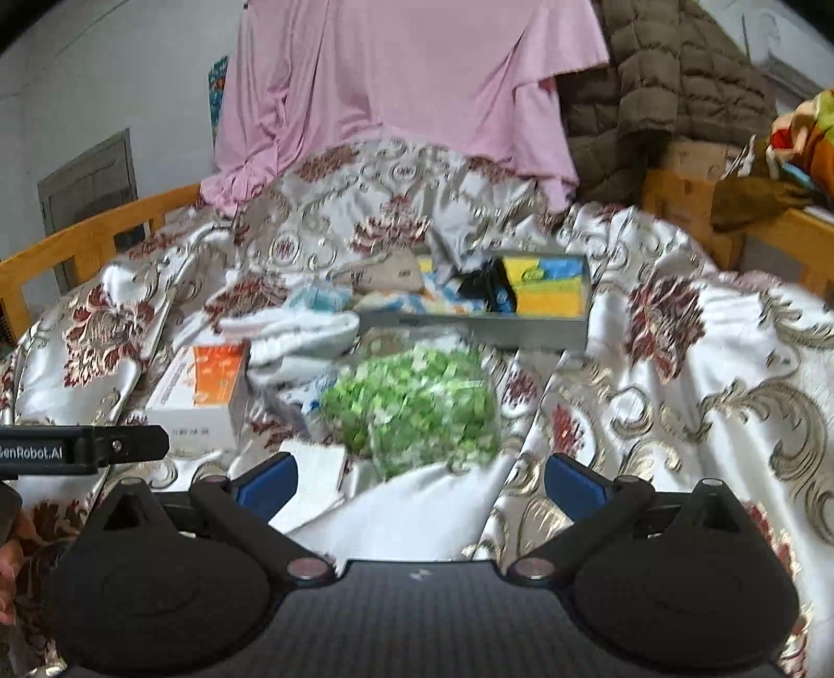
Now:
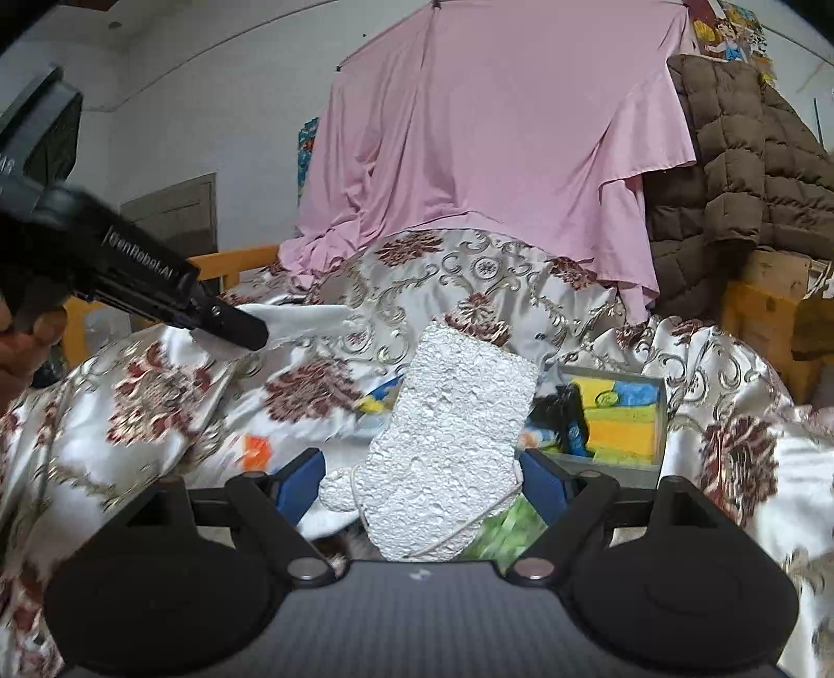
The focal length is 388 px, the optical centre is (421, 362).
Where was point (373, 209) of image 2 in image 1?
[289, 135]
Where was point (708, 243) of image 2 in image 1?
[623, 135]
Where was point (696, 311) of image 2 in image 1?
[616, 198]
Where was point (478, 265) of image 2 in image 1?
[396, 170]
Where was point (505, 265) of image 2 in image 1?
[423, 167]
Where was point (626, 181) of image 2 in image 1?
[539, 84]
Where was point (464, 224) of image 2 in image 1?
[380, 135]
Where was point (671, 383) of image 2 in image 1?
[595, 258]
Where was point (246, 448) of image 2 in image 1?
[196, 356]
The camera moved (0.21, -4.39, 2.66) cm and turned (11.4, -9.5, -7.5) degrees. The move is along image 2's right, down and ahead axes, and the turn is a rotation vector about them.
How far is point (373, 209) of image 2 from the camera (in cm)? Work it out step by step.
Match in image 1: (289, 135)
Lens distortion: too large to triangulate
Estimated depth ≈ 115.1 cm
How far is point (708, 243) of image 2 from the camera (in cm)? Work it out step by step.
Match in image 1: (623, 135)
Lens distortion: too large to triangulate
Estimated depth ≈ 54.7 cm
